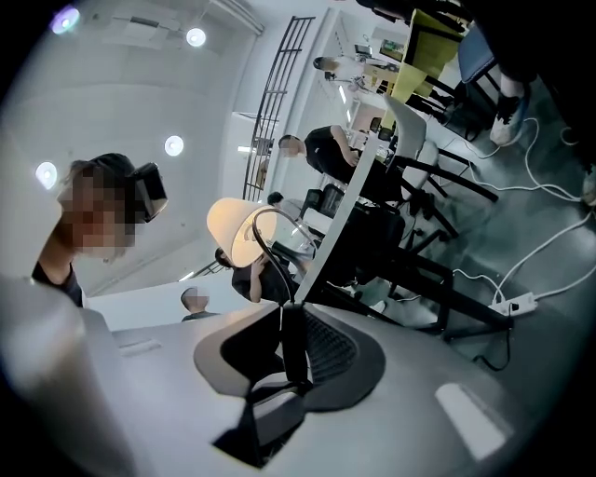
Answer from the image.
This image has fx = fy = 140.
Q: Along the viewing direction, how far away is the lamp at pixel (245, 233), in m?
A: 0.42
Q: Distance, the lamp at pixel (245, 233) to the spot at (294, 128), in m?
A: 3.22
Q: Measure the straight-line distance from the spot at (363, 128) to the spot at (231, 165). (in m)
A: 6.08
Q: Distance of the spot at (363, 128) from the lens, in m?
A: 5.24
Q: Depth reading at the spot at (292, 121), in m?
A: 2.58
